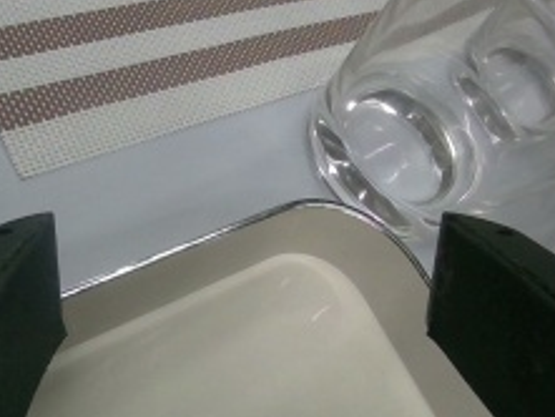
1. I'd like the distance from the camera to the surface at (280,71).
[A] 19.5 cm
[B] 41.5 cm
A
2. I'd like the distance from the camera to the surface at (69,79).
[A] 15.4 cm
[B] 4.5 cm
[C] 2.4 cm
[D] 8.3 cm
A
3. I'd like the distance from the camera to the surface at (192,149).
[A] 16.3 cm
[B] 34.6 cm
A
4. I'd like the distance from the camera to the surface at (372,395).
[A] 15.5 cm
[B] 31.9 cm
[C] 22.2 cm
A
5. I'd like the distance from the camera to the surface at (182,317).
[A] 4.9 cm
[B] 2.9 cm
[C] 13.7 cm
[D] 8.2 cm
C
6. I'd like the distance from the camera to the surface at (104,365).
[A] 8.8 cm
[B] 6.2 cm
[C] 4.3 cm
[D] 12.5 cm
D
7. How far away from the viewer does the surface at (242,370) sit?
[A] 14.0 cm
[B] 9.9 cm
A
